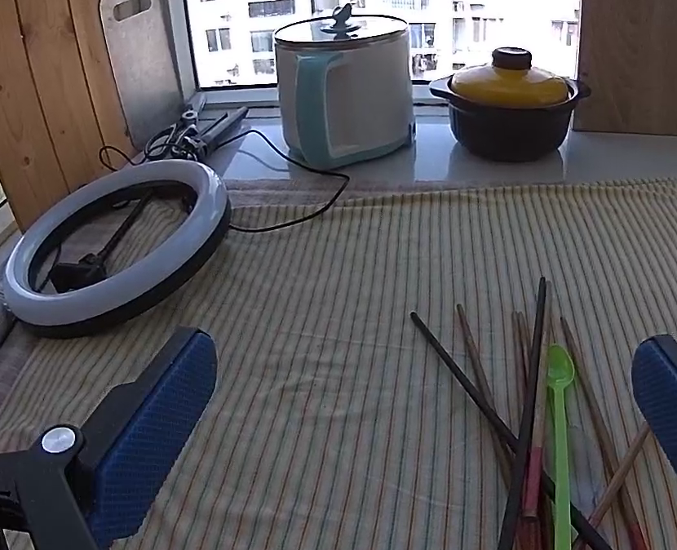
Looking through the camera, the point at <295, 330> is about 0.38 m away.
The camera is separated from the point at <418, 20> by 0.67 m.
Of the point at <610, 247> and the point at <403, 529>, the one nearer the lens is the point at <403, 529>.
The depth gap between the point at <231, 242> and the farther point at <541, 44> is 0.18 m.
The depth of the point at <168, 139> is 0.68 m.
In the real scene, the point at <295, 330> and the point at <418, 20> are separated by 0.53 m, point to point.
